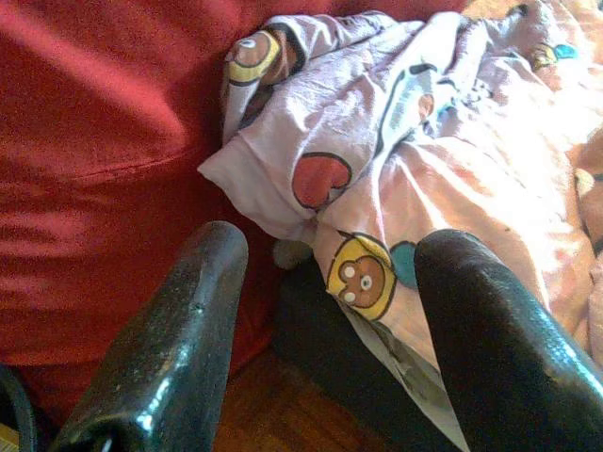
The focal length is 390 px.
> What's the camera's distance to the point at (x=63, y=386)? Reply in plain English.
I'd estimate 394 mm.
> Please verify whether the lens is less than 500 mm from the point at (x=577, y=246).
Yep.
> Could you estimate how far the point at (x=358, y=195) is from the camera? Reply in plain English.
About 360 mm.
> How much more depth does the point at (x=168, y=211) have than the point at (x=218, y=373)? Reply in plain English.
It's 288 mm farther away.
